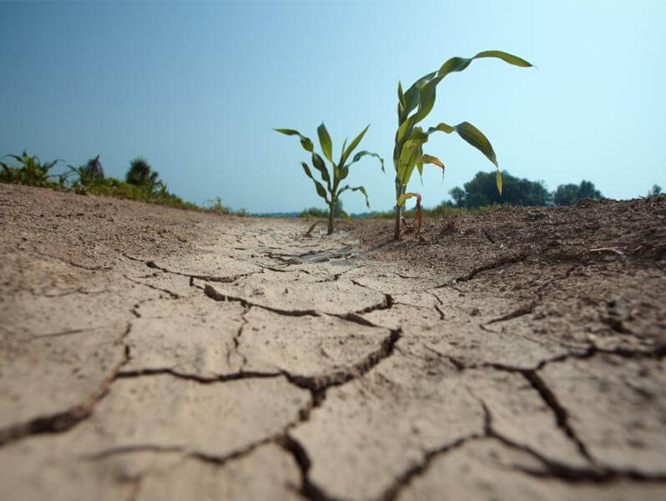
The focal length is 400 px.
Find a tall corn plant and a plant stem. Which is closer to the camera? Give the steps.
Tall corn plant: pixel (420, 137), depth ≈ 80.9 cm
Plant stem: pixel (397, 211), depth ≈ 91.8 cm
Comparison: 80.9 < 91.8
Closer: tall corn plant
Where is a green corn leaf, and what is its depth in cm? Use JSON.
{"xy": [457, 67], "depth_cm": 76.4}
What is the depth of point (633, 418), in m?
0.326
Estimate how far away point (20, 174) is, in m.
1.236
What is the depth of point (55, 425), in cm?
32.8
